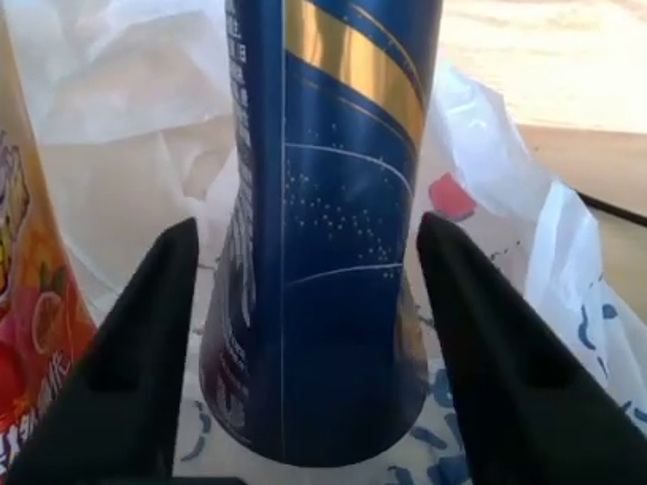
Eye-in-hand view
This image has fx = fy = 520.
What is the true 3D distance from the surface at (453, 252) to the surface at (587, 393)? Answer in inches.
1.6 in.
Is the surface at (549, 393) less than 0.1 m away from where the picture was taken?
Yes.
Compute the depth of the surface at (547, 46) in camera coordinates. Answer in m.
0.376 m.
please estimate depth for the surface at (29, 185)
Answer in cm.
9.8 cm.
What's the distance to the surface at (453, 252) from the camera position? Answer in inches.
4.5 in.
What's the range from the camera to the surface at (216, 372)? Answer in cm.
11.4 cm.
